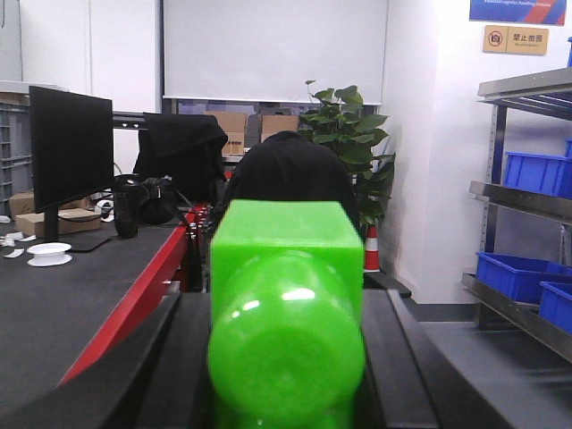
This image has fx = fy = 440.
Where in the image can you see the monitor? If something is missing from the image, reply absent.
(69, 147)
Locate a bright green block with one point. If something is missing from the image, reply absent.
(286, 268)
